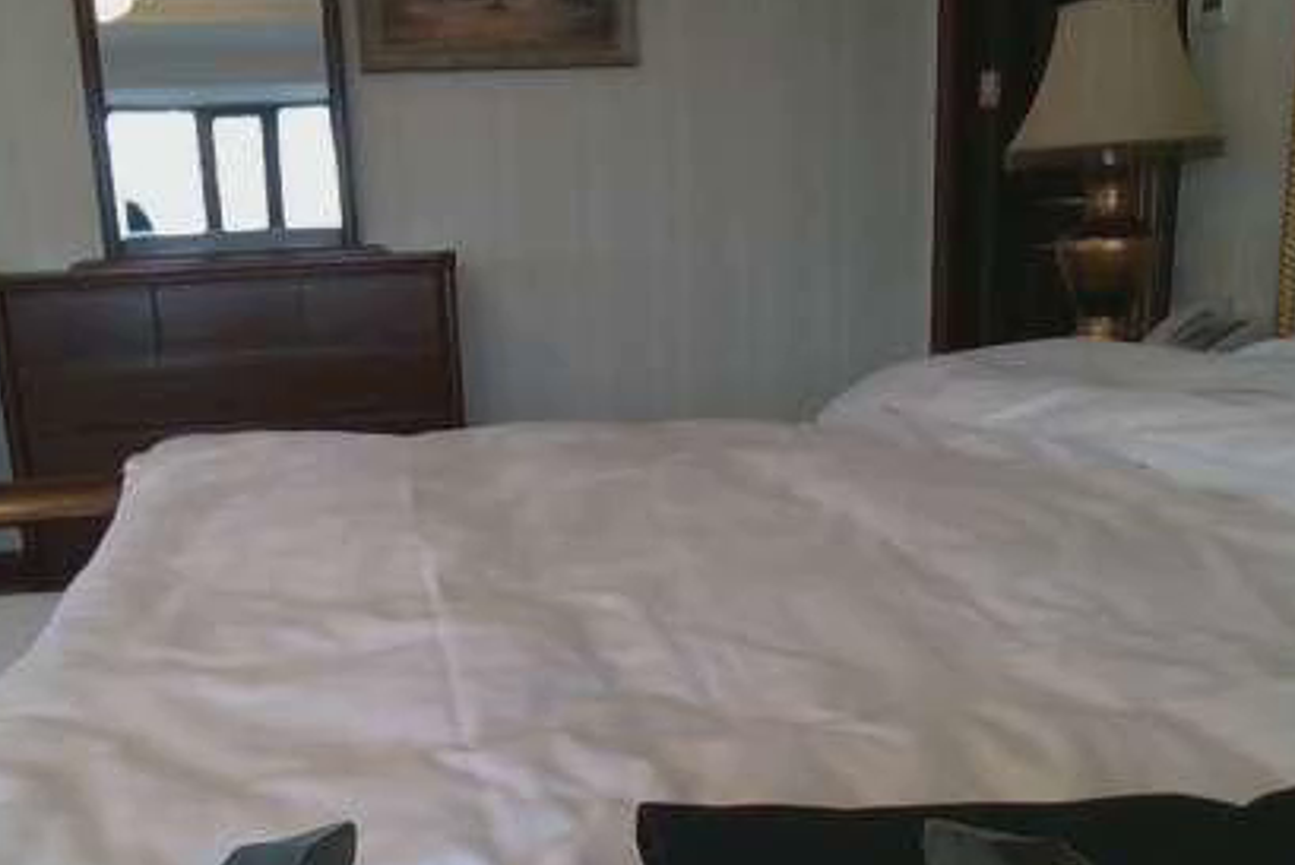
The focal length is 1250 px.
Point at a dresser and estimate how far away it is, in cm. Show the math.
Pixel: (121, 356)
Edges: (0, 381), (453, 326)
Apparent size = √((453 - 0)² + (381 - 326)²) = 456 px
Physical size ≈ 112.3 cm
Depth = focal length × physical size / apparent size = 1250 × 112.3 / 456 = 307.8 cm
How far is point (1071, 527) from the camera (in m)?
1.041
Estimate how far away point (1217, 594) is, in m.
0.875
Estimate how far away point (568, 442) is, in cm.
155.5
